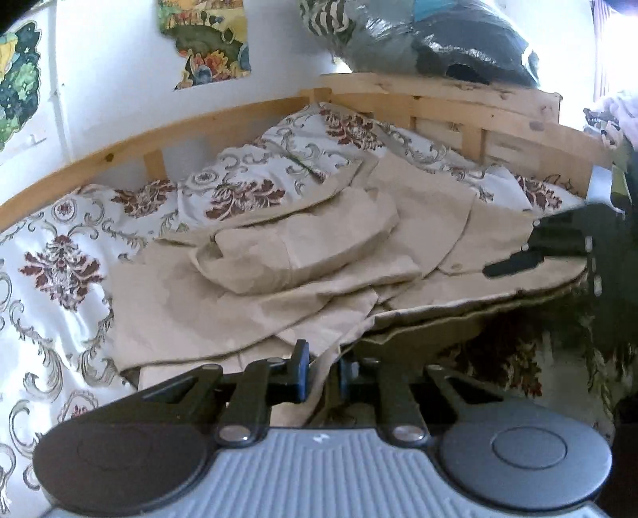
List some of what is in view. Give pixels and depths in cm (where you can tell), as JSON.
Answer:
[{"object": "pine-railed bed", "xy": [120, 148], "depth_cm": 50.6}, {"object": "postered white wall", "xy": [120, 60], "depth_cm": 43.4}, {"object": "floral bedspread", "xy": [60, 263]}, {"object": "beige garment", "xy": [319, 255], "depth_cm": 33.8}]

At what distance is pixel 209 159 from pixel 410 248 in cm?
55.1

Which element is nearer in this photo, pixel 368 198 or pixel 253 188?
pixel 368 198

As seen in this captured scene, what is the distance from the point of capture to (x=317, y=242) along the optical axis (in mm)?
359

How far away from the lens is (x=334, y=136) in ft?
2.05

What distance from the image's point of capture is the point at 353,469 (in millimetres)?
48

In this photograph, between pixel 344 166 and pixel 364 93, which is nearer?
pixel 344 166

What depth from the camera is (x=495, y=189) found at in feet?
1.35

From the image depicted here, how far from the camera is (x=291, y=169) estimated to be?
58.4cm

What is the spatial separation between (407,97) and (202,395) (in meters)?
0.75

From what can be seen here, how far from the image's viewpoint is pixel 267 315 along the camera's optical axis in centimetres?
30.7

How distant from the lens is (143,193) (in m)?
0.56

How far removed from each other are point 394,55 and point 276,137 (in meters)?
0.34

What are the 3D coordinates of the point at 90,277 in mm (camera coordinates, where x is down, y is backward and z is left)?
(3, -368, 372)

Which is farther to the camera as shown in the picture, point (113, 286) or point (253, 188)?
point (253, 188)

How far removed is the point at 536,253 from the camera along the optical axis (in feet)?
0.66

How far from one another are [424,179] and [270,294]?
1.149ft

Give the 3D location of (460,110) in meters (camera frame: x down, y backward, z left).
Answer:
(-0.361, -0.524, -0.304)
